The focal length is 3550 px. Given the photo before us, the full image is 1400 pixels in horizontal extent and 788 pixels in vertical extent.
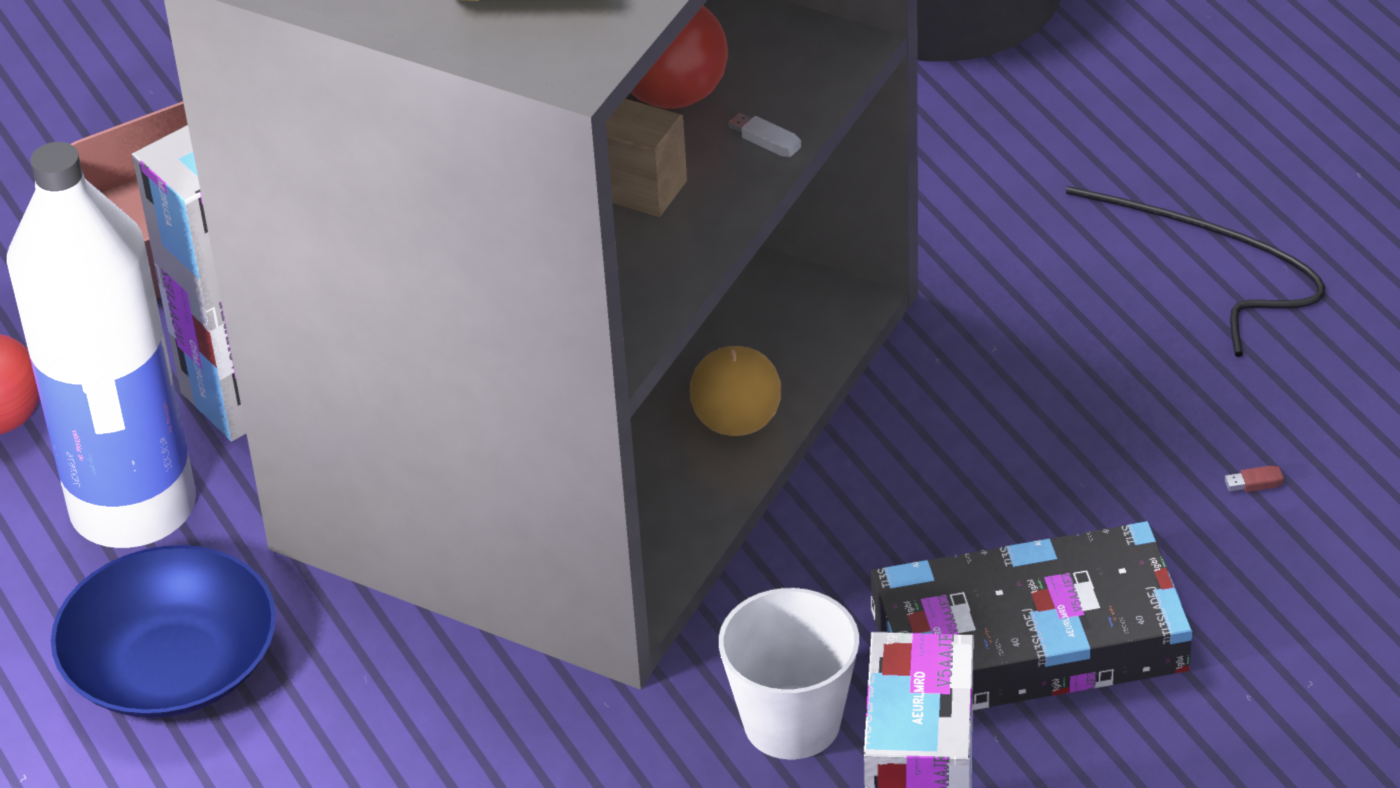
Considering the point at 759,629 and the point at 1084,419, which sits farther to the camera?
the point at 1084,419

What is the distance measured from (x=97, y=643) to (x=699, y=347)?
1.557ft

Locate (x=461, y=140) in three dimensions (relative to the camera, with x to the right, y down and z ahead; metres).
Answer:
(-0.137, -0.145, 2.032)

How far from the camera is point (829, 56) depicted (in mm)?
2365

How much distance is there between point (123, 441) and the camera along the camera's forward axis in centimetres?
234.7

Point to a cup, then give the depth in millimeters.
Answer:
(790, 668), 2286 millimeters

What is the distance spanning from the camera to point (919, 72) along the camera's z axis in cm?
274.0

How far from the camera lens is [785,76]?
235.3cm

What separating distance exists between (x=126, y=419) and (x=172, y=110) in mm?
401

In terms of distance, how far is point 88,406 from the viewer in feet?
7.62

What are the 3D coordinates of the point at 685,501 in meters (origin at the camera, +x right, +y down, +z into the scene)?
(-0.010, 0.073, 2.401)

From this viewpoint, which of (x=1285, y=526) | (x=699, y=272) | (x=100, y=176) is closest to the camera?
(x=699, y=272)

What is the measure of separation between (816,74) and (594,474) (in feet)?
1.13

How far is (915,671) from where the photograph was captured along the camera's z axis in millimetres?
2087

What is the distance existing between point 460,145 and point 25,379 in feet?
1.84

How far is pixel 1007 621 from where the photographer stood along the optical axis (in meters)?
2.28

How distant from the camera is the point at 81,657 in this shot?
7.621 feet

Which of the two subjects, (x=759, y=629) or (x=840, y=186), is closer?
(x=759, y=629)
